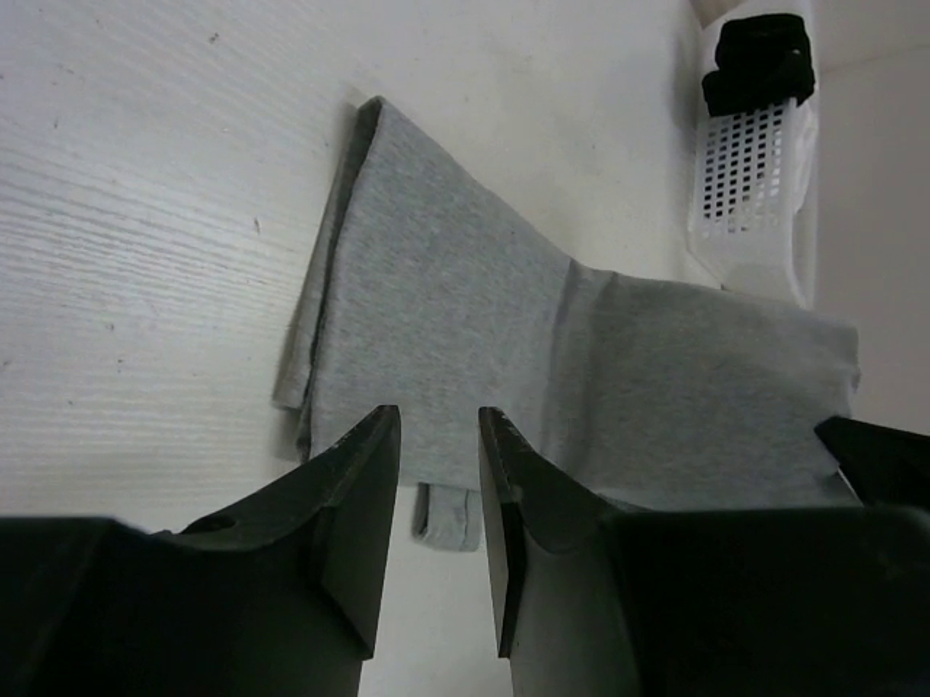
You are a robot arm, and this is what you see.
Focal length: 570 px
In this image, how far are the gripper's fingertips from the fabric at (676, 395) in cm?

The gap from the gripper tips to the fabric at (676, 395) is around 21.8 cm.

